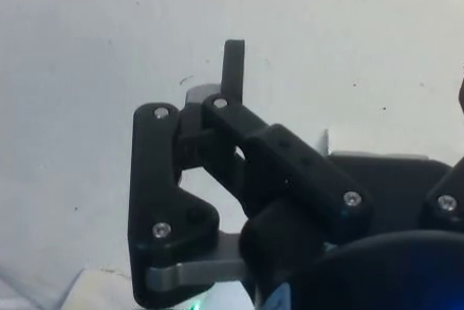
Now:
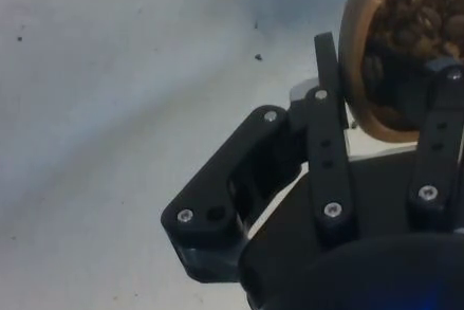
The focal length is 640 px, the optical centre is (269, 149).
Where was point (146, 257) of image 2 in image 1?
[232, 24]
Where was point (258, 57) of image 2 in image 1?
out of view
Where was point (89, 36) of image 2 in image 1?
out of view
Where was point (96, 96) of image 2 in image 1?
out of view
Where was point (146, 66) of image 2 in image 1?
out of view
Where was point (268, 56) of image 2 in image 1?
out of view
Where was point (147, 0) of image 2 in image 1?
out of view
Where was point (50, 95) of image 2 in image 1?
out of view
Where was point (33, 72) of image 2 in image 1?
out of view
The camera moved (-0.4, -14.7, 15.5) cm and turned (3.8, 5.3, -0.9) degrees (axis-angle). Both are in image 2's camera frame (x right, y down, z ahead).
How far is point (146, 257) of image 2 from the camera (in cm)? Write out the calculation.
Same point in image 1: (232, 24)
Lens distortion: small
Without the rotation = (232, 24) rotated by (-3.8, -5.3, 0.9) degrees = (174, 66)
Parallax in y = 66 − 257 = -191 px
Pixels from centre = 66 − 149 = -83 px
Depth = (focal length × move down − pixels from centre × move ahead) ÷ parallax = (640 × (-14.7) − (-83) × 15.5) ÷ (-191) = (-9408 − (-1286.5)) ÷ (-191) = -8121.5 ÷ (-191) = 42.5 cm
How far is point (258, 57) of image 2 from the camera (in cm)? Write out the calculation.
Same point in image 1: out of view, so can't triangulate
Estimated depth ≈ 34.0 cm
